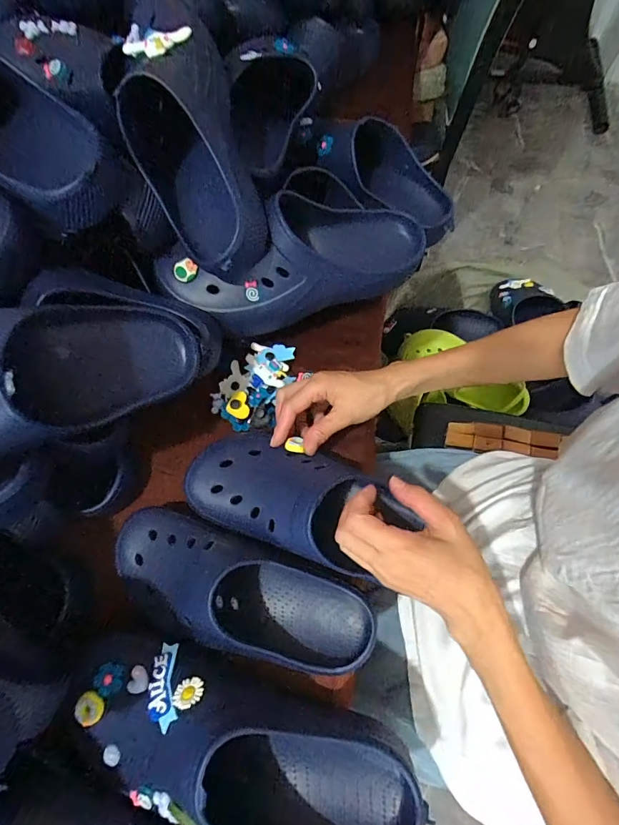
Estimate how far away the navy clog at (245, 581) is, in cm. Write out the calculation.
Edges: (115, 547), (369, 655)
Physical span ≈ 25.1 cm
Span in the image = √((369 − 115)² + (655 − 547)²) = 276 px
Focal length ≈ 400 px
Distance from the camera = focal length × physical span ÷ span in the image = 400 × 25.1 ÷ 276 = 36.4 cm
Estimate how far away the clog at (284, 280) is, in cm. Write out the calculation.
Edges: (174, 298), (410, 219)
Physical span ≈ 27.4 cm
Span in the image = √((410 − 174)² + (298 − 219)²) = 249 px
Distance from the camera = focal length × physical span ÷ span in the image = 400 × 27.4 ÷ 249 = 44.0 cm
